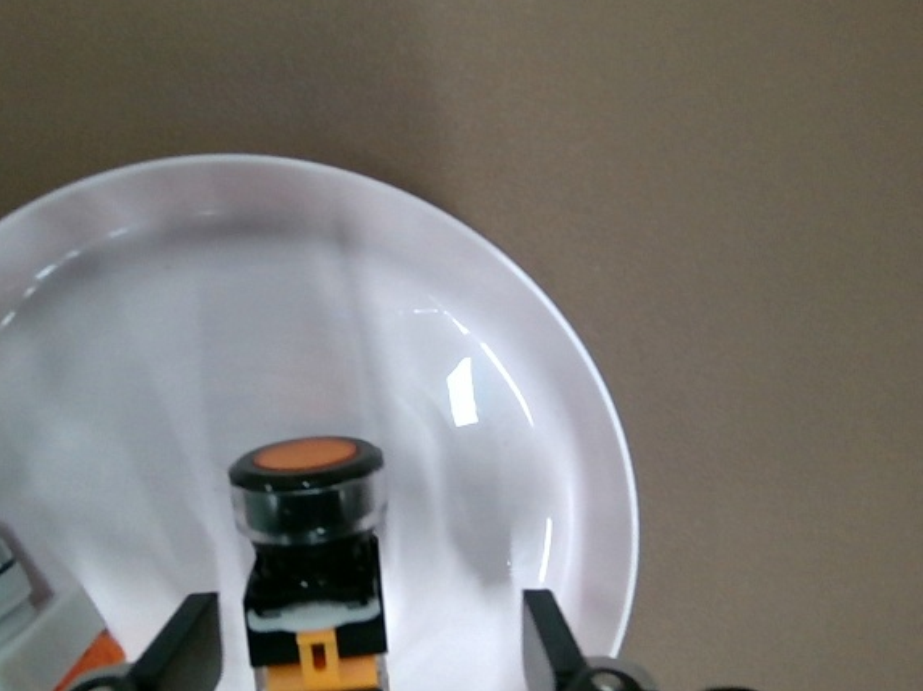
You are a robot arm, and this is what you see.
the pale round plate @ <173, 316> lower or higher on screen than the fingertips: higher
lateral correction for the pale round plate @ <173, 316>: left
